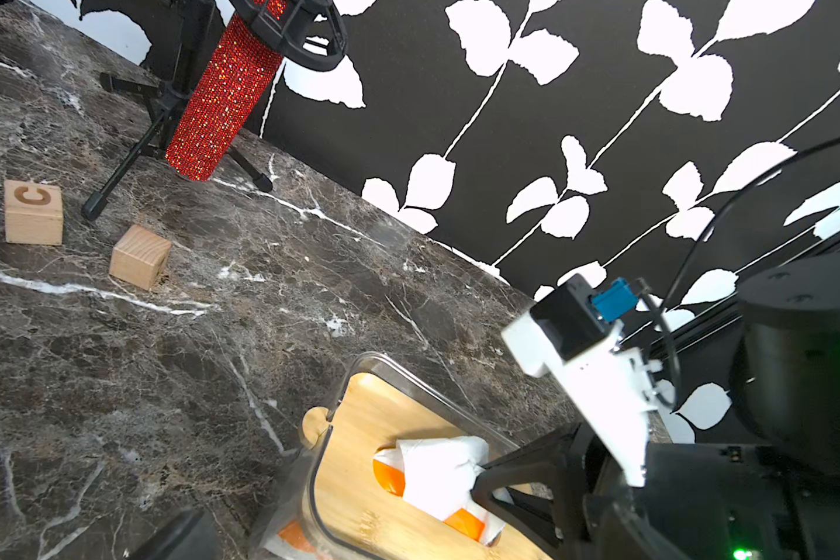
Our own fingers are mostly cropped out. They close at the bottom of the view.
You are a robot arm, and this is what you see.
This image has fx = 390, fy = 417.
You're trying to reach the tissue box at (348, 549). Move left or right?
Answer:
Left
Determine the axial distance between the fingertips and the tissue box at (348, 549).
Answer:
66 mm
